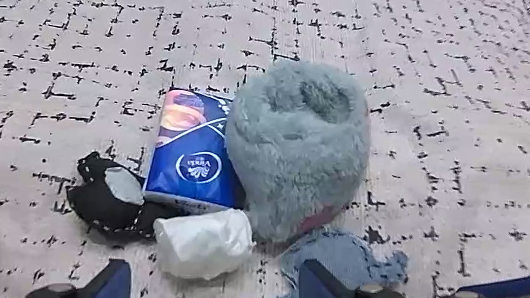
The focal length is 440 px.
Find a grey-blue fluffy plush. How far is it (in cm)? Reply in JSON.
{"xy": [299, 120], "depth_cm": 21.8}
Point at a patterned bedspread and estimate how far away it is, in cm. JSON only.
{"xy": [506, 165], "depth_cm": 24.3}
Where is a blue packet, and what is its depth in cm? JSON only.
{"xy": [191, 173], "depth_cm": 24.3}
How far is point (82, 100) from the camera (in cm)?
29.1
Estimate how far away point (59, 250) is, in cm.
22.6
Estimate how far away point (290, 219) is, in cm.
21.6
